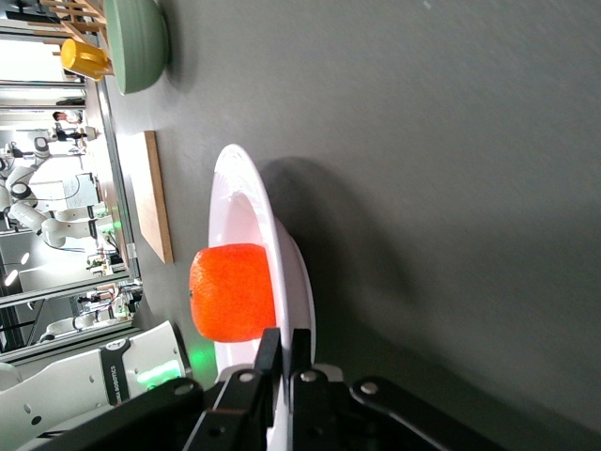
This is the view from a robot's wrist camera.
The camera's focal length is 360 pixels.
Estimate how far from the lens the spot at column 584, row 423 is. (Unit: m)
0.105 m
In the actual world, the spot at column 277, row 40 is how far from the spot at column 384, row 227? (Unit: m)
0.134 m
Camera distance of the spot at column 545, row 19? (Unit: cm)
9.7 cm
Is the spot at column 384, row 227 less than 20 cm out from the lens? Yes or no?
Yes
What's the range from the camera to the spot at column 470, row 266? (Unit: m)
0.129 m
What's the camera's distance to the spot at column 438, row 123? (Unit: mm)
131 mm
